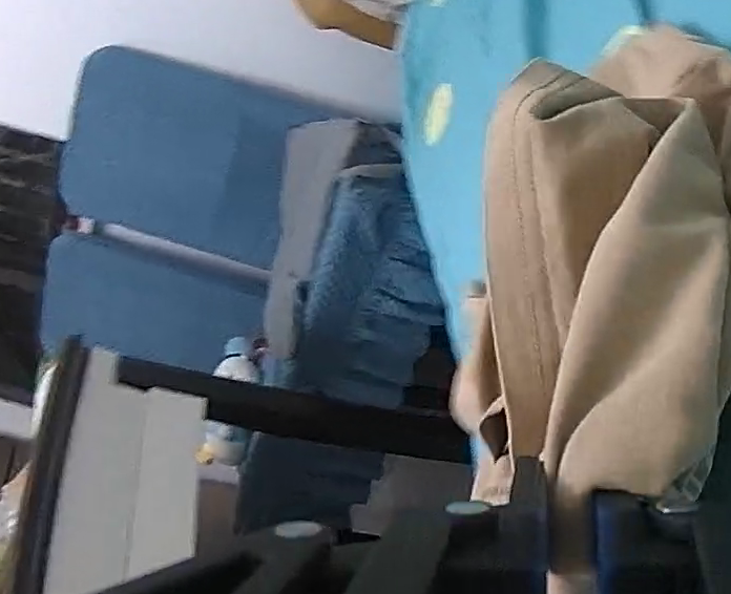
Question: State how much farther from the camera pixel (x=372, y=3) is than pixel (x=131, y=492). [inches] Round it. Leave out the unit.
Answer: 12

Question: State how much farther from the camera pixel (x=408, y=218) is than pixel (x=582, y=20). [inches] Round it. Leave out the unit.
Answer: 24

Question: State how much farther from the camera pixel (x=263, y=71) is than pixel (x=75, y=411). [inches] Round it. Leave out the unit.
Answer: 22

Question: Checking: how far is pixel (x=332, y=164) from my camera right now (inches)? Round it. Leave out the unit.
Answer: 47

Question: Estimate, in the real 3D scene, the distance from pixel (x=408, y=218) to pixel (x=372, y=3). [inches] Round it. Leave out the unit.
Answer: 13

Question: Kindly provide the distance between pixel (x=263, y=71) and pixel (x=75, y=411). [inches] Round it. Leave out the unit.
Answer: 31

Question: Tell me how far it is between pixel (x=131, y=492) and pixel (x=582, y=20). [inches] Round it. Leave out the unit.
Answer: 26

